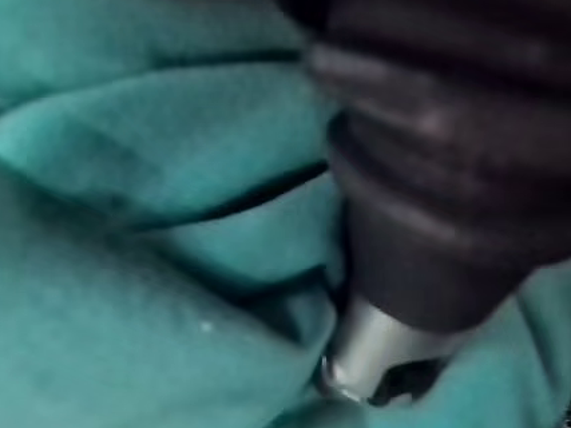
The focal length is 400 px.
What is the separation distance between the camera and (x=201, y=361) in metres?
0.064

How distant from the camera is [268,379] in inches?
2.68

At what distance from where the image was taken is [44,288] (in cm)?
6.0

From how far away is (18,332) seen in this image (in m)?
0.060

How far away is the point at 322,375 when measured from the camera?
0.078 meters

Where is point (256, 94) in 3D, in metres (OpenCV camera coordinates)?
(-0.005, -0.019, 0.069)

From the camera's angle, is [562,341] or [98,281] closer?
[98,281]

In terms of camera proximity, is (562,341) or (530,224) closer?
(530,224)

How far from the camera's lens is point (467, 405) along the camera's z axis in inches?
3.42

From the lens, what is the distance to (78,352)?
0.202 feet

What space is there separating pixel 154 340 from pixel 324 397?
4.2cm

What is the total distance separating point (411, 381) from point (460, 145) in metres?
0.048

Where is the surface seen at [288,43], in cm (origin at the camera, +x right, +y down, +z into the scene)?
(0.0, -2.8, 7.2)

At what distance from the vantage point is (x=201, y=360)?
6.4 centimetres

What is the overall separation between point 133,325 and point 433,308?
48 millimetres

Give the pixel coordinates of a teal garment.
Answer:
(82, 288)
